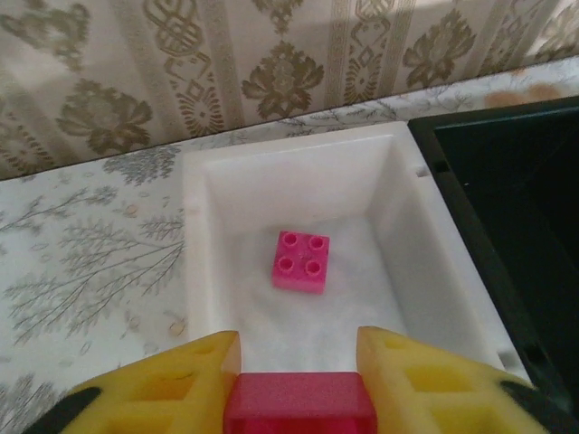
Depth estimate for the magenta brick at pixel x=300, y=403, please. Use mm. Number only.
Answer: 74
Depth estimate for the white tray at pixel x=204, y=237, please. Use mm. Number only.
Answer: 159
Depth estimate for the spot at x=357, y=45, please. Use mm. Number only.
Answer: 279
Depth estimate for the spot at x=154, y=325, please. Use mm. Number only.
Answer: 214
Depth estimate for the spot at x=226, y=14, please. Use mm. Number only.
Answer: 229
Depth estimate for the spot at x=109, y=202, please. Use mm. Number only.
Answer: 258
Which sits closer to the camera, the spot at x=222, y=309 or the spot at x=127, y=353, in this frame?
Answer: spot at x=222, y=309
